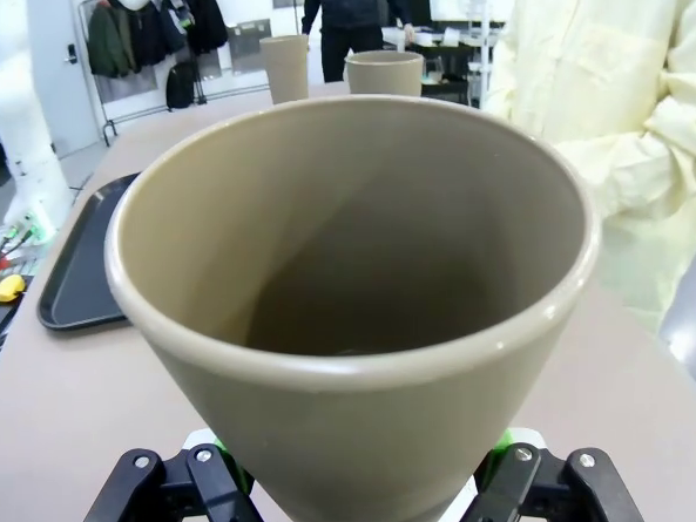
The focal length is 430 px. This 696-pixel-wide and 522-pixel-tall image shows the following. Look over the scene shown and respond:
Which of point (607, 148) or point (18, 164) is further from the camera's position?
point (18, 164)

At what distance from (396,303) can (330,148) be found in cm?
5.4

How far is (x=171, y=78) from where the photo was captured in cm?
347.0

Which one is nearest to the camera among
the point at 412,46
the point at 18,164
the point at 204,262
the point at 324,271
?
the point at 204,262

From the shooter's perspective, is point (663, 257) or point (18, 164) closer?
point (663, 257)

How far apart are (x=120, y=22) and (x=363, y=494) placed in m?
4.11

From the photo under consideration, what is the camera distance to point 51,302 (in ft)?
1.22

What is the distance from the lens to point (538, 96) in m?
0.57

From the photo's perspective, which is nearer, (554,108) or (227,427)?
(227,427)

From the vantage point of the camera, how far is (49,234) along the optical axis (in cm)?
74.6

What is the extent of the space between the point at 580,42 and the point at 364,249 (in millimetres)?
550

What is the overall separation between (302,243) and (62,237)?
0.52 meters

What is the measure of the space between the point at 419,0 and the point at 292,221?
12.824 ft

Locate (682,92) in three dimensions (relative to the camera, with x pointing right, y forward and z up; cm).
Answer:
(39.8, 36.5, 20.7)

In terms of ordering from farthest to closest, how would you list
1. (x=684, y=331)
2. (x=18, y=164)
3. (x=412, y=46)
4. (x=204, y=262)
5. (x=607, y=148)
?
1. (x=412, y=46)
2. (x=684, y=331)
3. (x=18, y=164)
4. (x=607, y=148)
5. (x=204, y=262)

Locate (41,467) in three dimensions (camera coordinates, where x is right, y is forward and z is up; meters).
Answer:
(-0.226, 0.227, -0.149)

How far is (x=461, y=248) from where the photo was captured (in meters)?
0.11

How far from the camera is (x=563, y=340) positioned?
0.30 meters

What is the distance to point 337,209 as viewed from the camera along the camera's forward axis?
11.7cm

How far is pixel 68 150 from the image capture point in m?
3.57

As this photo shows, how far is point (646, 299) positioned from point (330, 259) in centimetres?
63.6

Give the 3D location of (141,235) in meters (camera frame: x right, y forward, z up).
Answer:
(-0.040, 0.076, 0.005)

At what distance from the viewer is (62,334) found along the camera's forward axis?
1.113 ft
